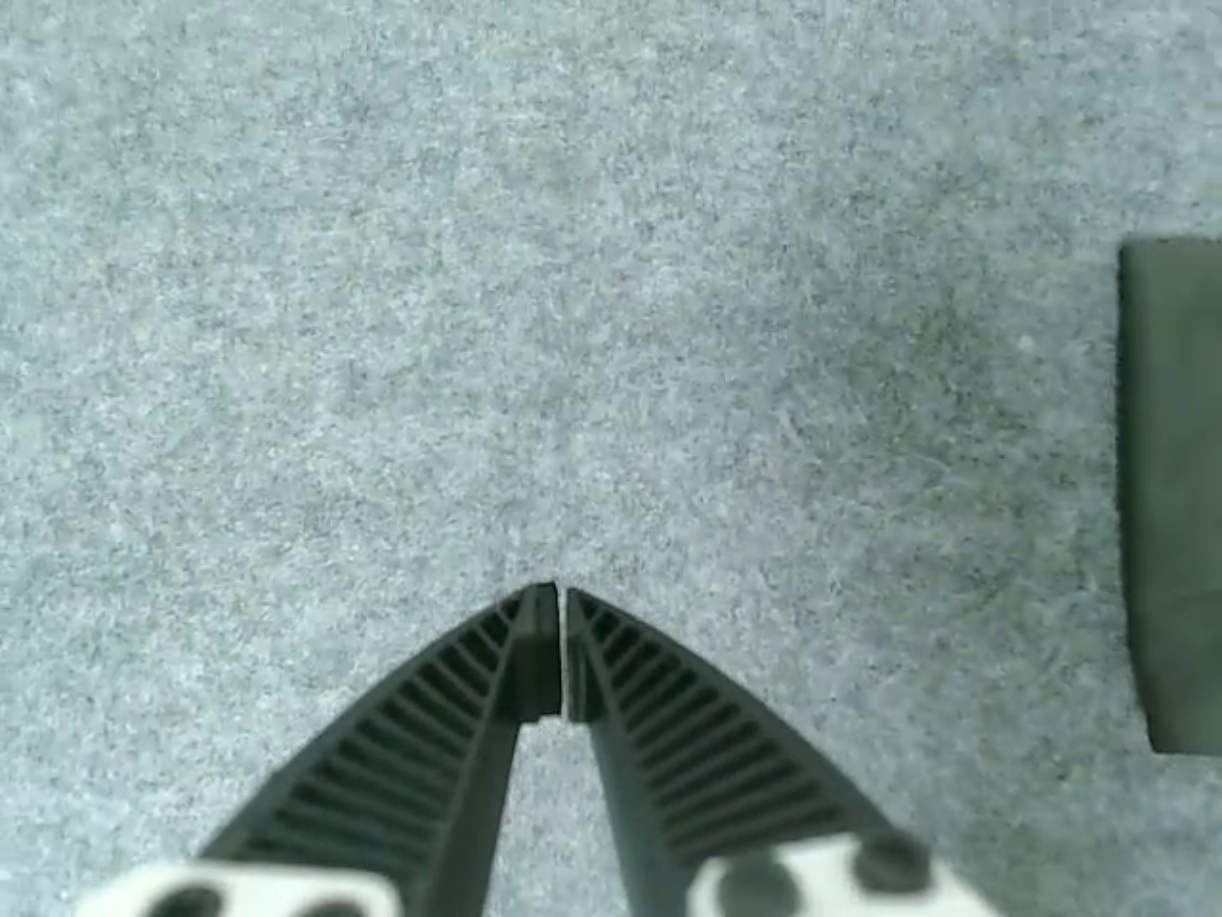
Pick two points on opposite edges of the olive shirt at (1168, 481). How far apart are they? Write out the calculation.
True size ≈ 16.5 cm
Opposite edges: (1168, 237), (1168, 753)
Size in the image = 753 − 237 = 516 px
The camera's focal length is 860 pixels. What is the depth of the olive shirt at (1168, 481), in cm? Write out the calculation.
Depth = focal length × true size / size in the image = 860 × 16.5 / 516 = 27.5 cm
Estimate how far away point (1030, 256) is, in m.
0.286
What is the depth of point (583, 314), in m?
0.296
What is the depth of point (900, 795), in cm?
27.7
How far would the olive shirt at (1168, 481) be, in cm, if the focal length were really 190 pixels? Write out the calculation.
Depth = focal length × true size / size in the image = 190 × 16.5 / 516 = 6.1 cm
